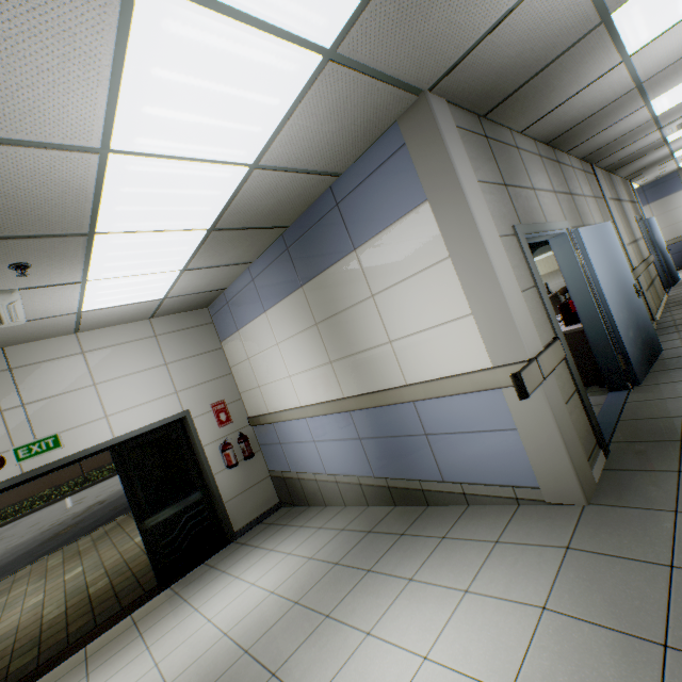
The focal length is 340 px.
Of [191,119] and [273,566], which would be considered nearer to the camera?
[191,119]

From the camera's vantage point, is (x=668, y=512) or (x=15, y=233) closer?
(x=668, y=512)

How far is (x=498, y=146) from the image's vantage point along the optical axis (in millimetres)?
3354

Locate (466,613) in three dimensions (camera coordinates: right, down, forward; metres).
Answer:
(0.76, 1.65, 2.07)

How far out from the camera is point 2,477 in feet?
13.6

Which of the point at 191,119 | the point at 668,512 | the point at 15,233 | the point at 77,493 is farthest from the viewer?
the point at 77,493

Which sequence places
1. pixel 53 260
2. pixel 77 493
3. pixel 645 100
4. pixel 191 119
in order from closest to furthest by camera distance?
pixel 191 119, pixel 53 260, pixel 645 100, pixel 77 493

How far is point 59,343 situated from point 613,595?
250 inches

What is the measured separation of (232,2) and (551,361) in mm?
2926

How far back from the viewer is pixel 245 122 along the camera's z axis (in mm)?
2184

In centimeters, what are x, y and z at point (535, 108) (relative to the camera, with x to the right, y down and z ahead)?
(197, -236, 346)

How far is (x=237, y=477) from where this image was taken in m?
5.87

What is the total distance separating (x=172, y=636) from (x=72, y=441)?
2.80 meters

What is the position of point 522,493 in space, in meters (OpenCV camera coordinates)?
(1.51, 1.27, 2.84)

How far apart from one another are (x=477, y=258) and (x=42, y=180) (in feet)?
9.51

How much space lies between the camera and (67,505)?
52.1 feet

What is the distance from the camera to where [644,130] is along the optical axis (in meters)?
5.64

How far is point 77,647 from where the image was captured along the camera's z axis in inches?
168

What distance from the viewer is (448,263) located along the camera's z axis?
2807 mm

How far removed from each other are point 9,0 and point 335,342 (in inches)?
129

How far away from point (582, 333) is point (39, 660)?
8.05 meters

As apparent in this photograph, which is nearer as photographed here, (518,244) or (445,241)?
(445,241)

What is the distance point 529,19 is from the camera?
2234mm
